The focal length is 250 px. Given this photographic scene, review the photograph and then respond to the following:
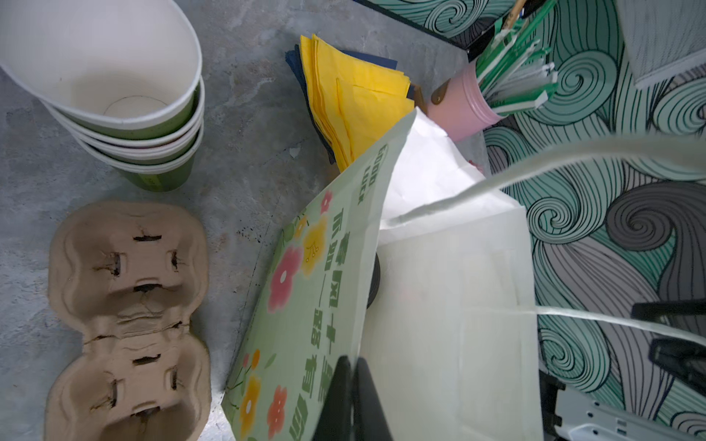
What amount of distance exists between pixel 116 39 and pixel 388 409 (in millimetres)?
346

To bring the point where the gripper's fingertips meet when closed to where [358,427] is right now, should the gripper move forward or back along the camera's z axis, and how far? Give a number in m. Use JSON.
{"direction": "back", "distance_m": 0.031}

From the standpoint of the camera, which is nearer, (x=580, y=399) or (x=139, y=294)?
(x=139, y=294)

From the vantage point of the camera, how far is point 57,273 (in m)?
0.190

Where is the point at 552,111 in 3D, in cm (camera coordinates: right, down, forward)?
(50.9, -26.8, 61.5)

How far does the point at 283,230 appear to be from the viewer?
35.5 centimetres

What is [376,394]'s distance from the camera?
2.89 inches

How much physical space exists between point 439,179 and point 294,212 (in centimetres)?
23.8

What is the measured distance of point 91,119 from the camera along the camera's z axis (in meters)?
0.127

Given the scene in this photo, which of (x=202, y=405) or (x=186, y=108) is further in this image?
(x=202, y=405)

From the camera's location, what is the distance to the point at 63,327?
0.769 ft

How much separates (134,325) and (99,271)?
0.057m

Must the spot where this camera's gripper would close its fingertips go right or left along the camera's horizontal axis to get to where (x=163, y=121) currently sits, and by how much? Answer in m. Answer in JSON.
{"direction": "left", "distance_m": 0.112}

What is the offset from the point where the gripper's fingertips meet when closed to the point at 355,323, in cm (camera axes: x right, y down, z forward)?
(0.4, -1.6, 0.1)

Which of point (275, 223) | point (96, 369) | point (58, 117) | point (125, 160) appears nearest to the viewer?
point (58, 117)

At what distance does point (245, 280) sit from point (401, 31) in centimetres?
60.3

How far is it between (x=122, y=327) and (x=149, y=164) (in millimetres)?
130

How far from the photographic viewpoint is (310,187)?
1.278 ft

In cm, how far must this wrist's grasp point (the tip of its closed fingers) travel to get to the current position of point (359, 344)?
1.1

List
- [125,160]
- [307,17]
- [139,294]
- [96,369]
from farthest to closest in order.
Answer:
[307,17]
[139,294]
[96,369]
[125,160]

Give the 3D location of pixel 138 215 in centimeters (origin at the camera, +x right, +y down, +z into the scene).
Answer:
(-18.6, -1.0, 22.0)

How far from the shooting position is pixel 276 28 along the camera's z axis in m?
0.402

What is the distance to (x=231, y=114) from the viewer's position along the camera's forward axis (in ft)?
1.131

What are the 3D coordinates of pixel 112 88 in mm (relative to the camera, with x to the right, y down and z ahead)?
(-190, -105, 199)

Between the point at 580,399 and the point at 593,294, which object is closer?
the point at 580,399

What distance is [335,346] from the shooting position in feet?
0.338

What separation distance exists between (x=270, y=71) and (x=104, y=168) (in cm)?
24.9
